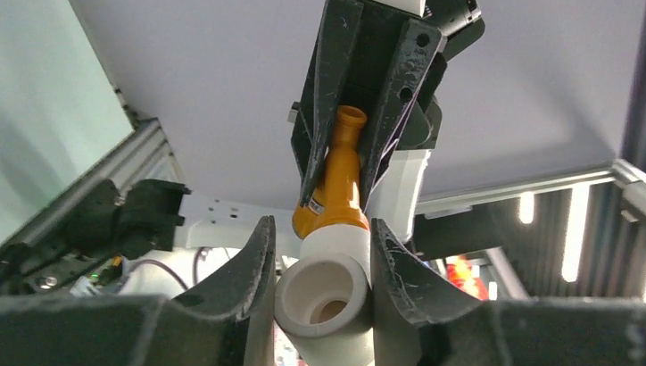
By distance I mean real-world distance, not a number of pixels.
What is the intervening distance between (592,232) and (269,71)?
3.195 meters

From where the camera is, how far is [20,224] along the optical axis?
0.442 metres

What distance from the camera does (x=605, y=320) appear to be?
0.104ft

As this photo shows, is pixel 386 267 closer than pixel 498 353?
No

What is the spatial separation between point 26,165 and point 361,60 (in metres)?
0.438

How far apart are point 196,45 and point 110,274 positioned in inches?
15.98

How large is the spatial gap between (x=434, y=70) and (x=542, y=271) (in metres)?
4.328

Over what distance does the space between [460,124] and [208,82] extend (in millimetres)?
494

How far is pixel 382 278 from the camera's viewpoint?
0.087 m

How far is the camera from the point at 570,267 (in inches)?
127.76

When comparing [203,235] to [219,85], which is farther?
[219,85]

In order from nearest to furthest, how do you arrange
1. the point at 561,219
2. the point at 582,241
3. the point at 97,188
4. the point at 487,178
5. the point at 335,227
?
1. the point at 335,227
2. the point at 97,188
3. the point at 487,178
4. the point at 582,241
5. the point at 561,219

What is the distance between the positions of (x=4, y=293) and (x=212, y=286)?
45.0cm

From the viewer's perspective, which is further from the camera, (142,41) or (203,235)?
(142,41)

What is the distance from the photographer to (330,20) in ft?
0.719

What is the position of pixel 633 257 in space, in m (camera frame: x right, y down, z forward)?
(2.128, 0.512, 2.527)

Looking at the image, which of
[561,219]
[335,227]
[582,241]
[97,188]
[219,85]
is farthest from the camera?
[561,219]

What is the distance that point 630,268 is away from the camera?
2.574 m

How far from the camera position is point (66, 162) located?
522mm

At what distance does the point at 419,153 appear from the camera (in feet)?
1.311

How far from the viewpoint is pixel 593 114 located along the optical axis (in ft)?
2.391

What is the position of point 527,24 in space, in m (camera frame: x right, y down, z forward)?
(0.356, -0.275, 0.645)

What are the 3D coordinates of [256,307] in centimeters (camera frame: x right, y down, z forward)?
(-1.1, 2.1, 6.6)
